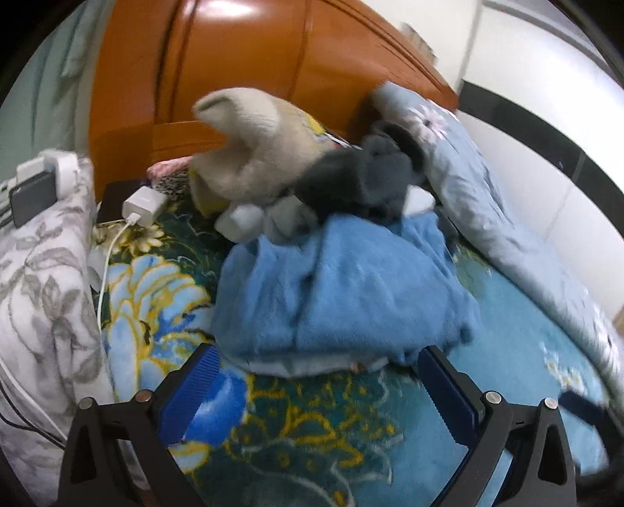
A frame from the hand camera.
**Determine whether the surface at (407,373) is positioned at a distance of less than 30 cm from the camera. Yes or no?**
yes

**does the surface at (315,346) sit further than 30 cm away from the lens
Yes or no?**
no

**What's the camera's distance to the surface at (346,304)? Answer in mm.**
130 mm

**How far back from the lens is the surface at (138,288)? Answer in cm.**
18.6 cm

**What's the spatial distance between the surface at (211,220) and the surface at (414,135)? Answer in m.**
0.529 m

